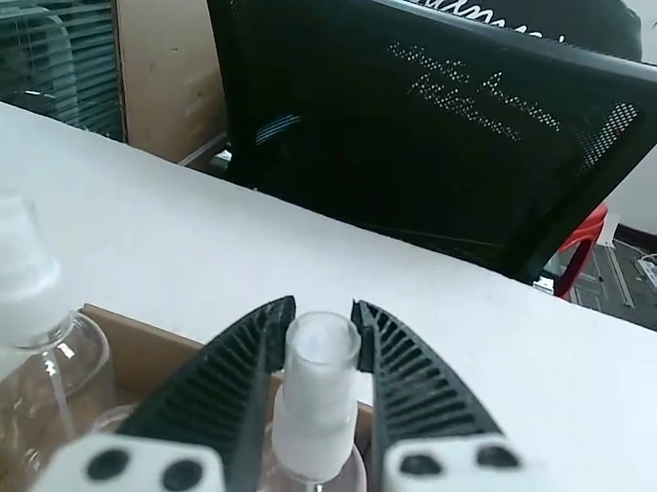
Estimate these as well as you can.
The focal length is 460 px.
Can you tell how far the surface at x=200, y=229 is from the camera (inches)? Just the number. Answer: 14.9
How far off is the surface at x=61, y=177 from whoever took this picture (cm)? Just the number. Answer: 39.1
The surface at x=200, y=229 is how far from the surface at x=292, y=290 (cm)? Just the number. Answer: 9.6
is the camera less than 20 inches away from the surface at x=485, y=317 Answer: Yes.
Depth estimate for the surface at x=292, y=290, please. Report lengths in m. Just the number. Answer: 0.348
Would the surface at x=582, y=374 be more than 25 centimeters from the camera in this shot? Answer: Yes.
